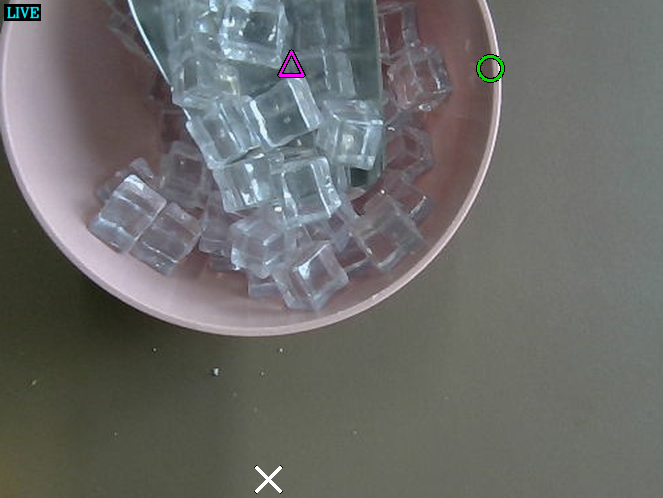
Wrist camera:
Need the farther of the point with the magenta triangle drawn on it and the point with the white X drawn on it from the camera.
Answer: point with the white X drawn on it
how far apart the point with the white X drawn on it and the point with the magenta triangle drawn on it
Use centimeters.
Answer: 22.3
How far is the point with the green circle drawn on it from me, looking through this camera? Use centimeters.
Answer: 25.4
